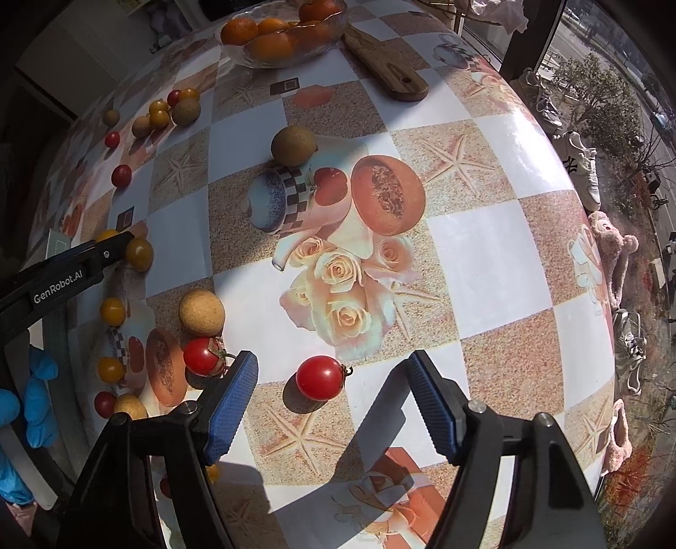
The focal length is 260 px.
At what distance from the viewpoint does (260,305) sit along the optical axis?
137 mm

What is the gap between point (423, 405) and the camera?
90 mm

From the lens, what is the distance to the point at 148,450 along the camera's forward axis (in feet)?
0.182

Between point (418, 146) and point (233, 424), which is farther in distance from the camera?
point (418, 146)

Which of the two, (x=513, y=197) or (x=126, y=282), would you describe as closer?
(x=513, y=197)

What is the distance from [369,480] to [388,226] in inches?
5.52

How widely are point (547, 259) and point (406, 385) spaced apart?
4.32 inches

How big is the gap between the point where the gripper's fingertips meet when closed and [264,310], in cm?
4.5

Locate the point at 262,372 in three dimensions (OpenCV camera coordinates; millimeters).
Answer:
(-37, 45, 131)

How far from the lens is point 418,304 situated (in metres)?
0.125

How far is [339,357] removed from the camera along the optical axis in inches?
4.99

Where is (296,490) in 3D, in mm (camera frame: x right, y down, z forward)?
(-21, 118, 117)

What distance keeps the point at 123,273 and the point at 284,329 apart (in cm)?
14.7

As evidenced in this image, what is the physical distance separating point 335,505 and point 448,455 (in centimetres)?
9.8

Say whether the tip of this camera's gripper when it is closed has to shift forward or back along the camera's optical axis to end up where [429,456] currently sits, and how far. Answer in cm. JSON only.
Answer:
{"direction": "back", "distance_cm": 1.8}

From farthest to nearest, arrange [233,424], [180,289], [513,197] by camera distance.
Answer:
[180,289], [513,197], [233,424]

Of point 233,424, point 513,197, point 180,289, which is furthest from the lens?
point 180,289

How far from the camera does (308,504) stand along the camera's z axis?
0.115 metres

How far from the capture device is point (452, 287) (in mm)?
123

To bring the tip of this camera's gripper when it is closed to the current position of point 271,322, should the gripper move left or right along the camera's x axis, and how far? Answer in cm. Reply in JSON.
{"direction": "left", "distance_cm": 3.3}

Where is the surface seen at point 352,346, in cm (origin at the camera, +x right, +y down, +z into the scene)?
(1.1, 2.9, 12.7)

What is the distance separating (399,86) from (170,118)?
21.5cm

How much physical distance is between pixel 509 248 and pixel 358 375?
108 mm

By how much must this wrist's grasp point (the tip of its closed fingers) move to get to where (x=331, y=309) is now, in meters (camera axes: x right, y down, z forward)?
(-0.001, -0.026, 0.002)

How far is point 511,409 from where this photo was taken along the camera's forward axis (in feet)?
0.347

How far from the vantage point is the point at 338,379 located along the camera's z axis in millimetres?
113
